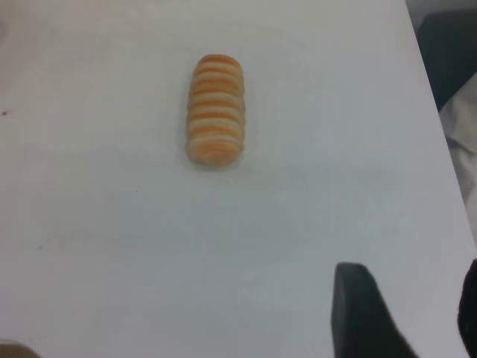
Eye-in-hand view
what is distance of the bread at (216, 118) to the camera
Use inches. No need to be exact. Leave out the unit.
19
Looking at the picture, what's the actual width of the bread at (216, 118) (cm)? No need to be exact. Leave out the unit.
6
